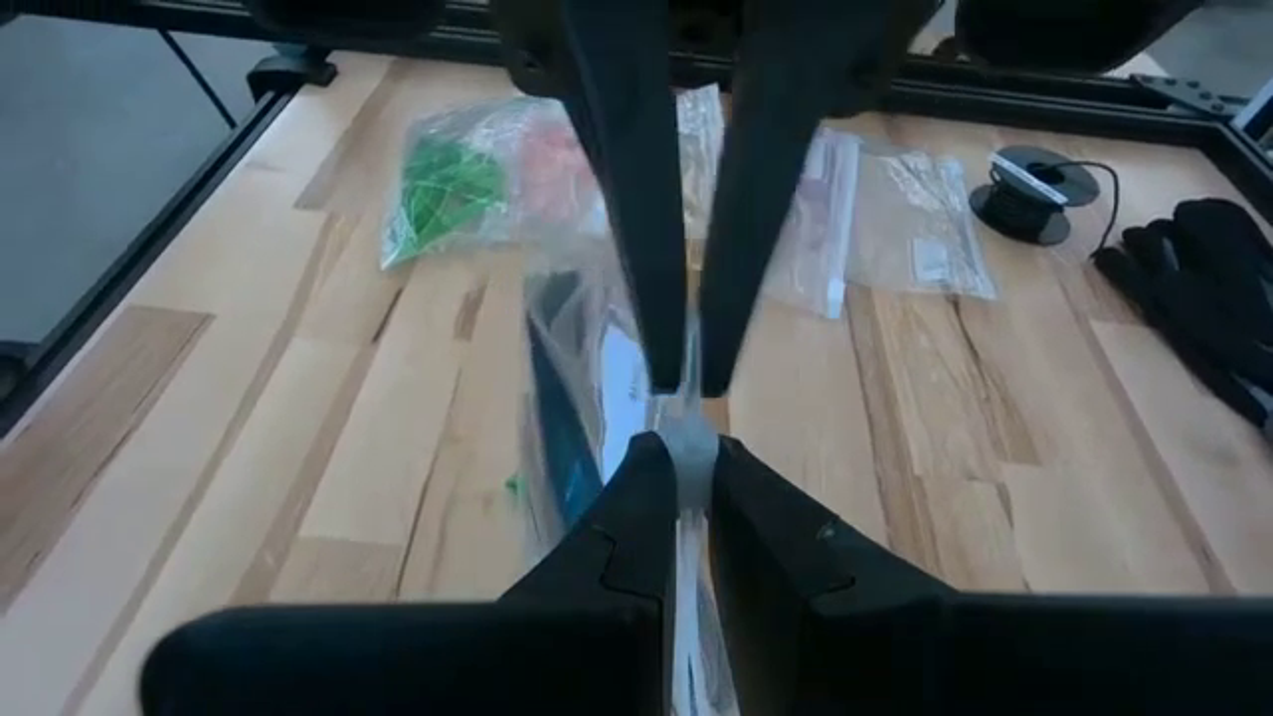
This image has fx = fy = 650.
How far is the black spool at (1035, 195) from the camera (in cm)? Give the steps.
Real size ≈ 5.5 cm
Endpoints: (993, 168), (1065, 215)
Size in the image = sqrt((1065 - 993)^2 + (215 - 168)^2) = 86 px
Depth = focal length * real size / size in the image = 650 * 5.5 / 86 = 41.6 cm
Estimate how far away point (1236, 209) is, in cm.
41.3
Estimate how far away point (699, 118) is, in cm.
44.3
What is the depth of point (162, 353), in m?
0.313
